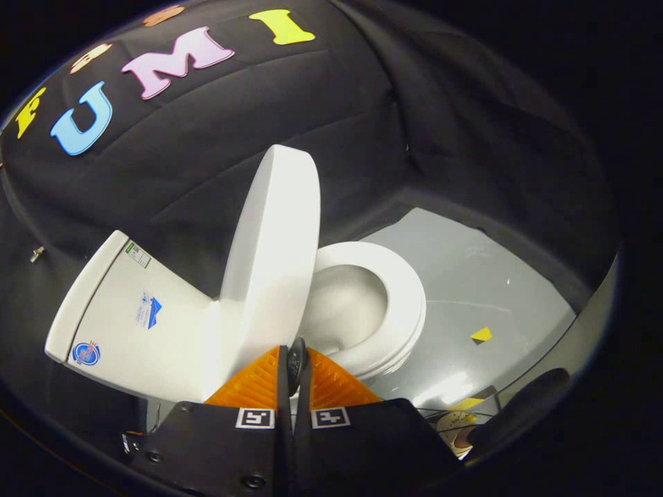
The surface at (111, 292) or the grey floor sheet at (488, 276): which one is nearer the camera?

the surface at (111, 292)

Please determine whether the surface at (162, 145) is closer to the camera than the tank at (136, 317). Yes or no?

no

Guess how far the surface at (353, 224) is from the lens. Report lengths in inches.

about 41.1 in

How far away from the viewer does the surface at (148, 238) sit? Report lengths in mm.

about 697 mm

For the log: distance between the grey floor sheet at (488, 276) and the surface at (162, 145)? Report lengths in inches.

about 46.2 in

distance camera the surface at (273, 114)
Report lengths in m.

about 0.605 m

